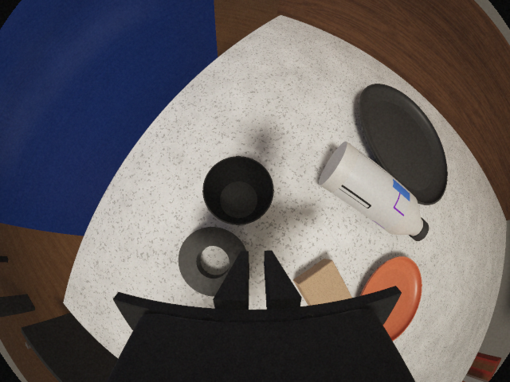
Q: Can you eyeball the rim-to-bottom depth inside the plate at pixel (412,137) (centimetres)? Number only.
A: 1.8
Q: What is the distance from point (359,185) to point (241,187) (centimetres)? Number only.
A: 12.3
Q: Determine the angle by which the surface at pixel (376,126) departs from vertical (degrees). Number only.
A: 90
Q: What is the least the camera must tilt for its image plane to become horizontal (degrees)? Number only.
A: 15
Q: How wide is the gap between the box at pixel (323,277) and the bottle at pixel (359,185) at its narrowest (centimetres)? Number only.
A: 6.2
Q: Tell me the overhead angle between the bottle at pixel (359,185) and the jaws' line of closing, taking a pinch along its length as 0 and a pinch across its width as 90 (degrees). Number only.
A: 33
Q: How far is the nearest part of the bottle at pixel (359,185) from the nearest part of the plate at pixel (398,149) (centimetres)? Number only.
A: 0.6
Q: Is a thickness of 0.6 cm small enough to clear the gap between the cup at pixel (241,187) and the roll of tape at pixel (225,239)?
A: Yes
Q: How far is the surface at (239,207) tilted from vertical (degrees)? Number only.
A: 90
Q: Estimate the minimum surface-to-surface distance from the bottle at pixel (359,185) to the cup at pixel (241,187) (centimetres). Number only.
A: 5.7
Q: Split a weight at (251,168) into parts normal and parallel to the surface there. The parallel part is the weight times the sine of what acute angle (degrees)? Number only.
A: 79
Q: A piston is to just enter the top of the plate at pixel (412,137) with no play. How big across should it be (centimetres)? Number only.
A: 22.3
